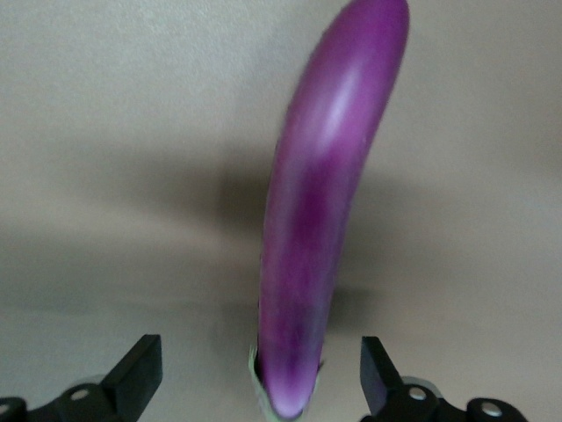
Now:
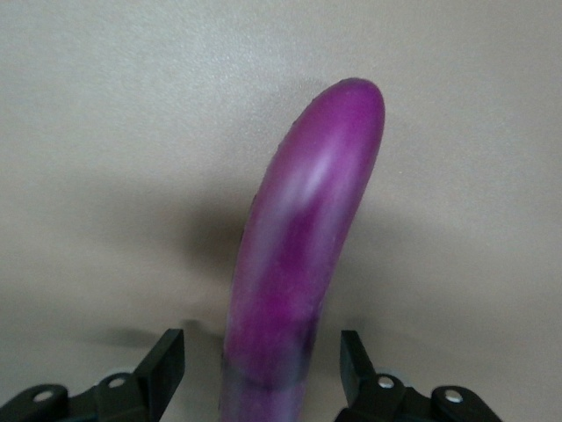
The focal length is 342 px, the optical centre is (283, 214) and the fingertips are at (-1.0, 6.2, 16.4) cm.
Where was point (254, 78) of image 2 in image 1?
[267, 3]
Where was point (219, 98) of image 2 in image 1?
[230, 31]
